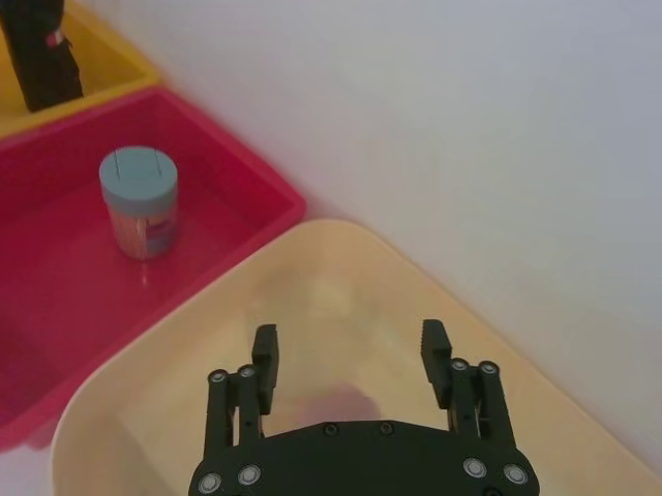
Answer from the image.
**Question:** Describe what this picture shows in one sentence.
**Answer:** A black two-fingered gripper is over a cream-coloured bin, beside a red bin holding a small clear container with a grey-blue lid and a yellow bin with a dark object in it, all next to a pale wall.

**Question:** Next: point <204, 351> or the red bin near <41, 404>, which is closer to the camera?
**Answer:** I'd say the red bin near <41, 404>.

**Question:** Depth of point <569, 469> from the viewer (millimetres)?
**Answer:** The camera is 302 millimeters from point <569, 469>.

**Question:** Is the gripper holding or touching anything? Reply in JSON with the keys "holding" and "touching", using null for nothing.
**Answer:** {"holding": null, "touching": null}

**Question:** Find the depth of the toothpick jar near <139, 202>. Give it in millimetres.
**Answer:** The camera is 266 millimeters from the toothpick jar near <139, 202>.

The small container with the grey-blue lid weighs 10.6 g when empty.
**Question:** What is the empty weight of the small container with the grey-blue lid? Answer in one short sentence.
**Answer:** It weighs 10.6 g when empty.

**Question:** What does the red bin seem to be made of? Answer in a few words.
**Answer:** Smooth, hard plastic

